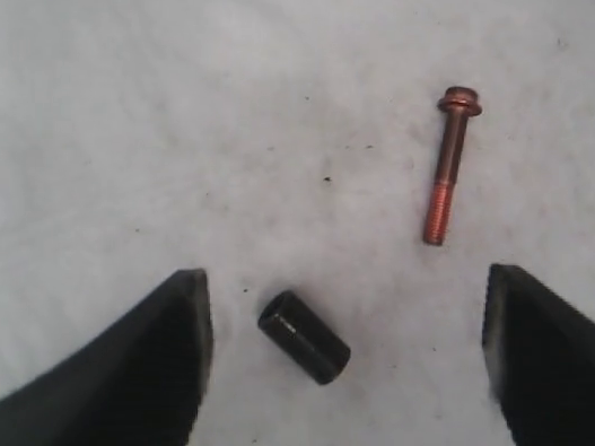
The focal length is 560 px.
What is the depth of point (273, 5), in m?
0.233
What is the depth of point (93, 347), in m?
0.085
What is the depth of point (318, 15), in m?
0.240
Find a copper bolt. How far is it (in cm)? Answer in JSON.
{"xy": [461, 106], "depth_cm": 24.6}
